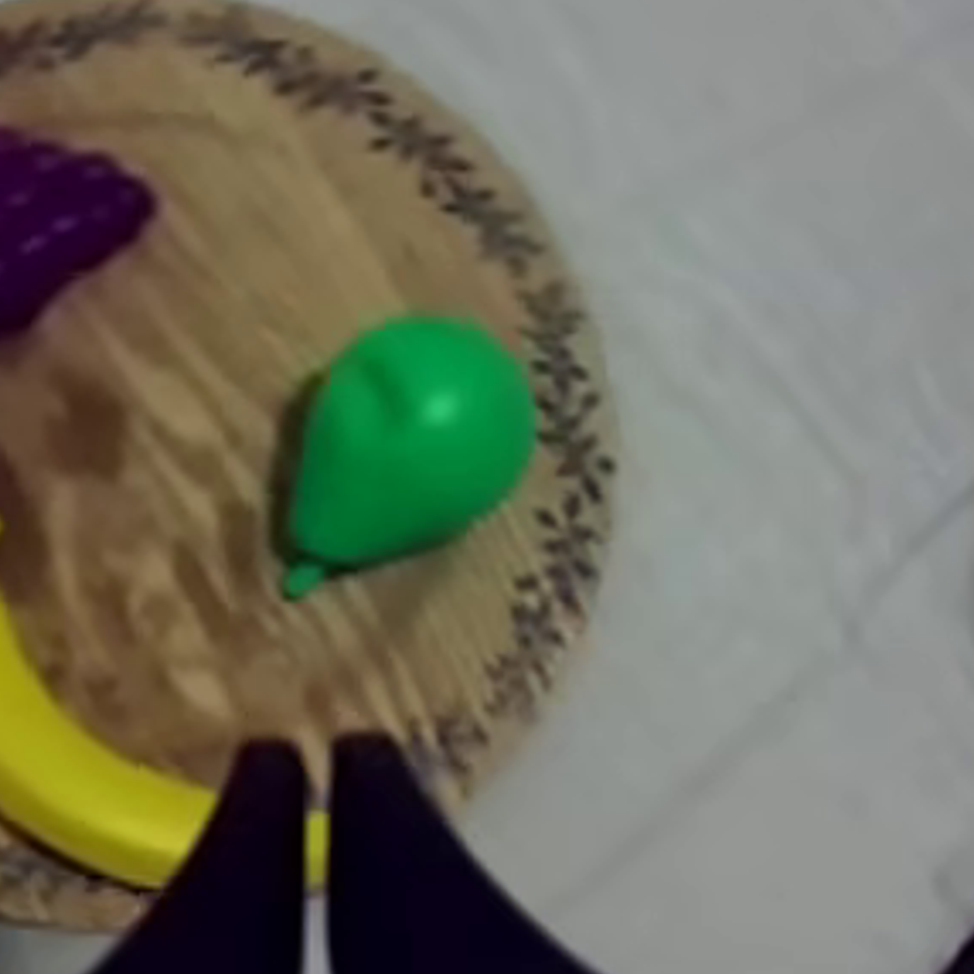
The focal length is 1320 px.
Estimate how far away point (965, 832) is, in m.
0.448
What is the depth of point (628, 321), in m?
0.479
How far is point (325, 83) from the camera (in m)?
0.468
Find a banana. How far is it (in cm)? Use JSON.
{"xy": [18, 733], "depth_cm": 35.9}
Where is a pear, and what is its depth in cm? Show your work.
Location: (406, 444)
Edges: (290, 476), (532, 395)
Size in pixels = sqrt((532 - 290)**2 + (476 - 395)**2) = 255 px
True size ~ 7.8 cm
Distance = focal length * true size / size in pixels = 1320 * 7.8 / 255 = 40.4 cm
